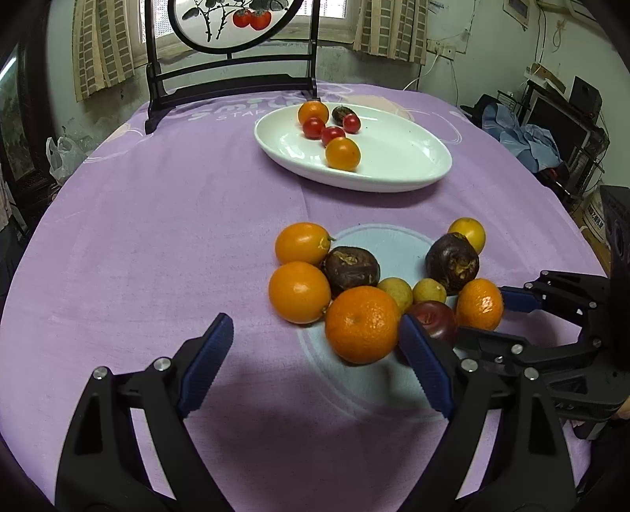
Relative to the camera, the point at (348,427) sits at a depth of 10.7 centimeters.
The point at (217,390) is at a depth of 11.6 centimeters.
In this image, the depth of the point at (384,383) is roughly 12.5 centimeters.
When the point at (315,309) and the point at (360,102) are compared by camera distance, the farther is the point at (360,102).
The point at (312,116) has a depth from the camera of 30.2 centimeters.
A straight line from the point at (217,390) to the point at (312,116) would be 33.0 centimeters long.
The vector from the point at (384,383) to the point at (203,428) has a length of 11.0 centimeters.
